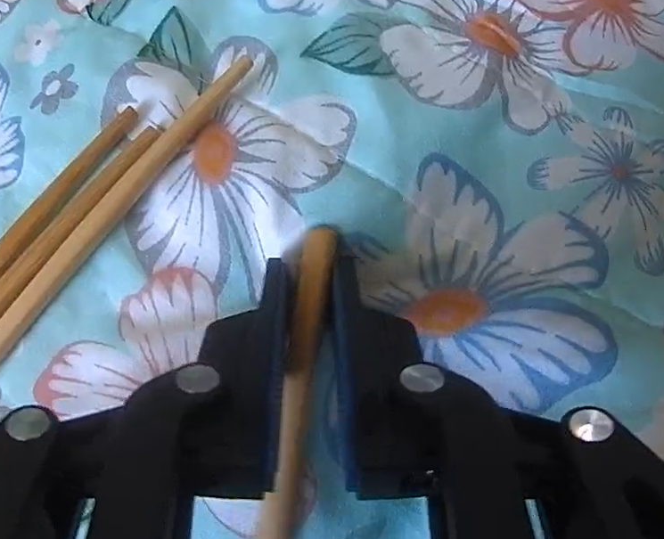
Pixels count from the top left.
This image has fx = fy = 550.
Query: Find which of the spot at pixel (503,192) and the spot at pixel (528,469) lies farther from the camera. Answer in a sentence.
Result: That would be the spot at pixel (503,192).
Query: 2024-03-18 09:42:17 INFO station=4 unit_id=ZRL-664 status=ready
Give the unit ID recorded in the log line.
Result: ZRL-664
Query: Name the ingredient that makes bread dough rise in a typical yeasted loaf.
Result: Yeast
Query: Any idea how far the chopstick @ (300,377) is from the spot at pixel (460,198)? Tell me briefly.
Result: Roughly 2.3 in in a straight line.
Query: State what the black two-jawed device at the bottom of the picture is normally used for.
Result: Gripping and picking up objects
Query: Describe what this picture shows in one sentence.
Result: A black two-jawed gripper is positioned around a thin wooden stick, with three more wooden sticks lying to the left on a light blue cloth printed with flowers.
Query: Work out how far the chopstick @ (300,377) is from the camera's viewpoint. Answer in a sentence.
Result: That's 4.5 in.
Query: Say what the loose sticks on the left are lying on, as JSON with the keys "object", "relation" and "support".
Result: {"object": "wooden sticks", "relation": "on", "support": "floral cloth"}
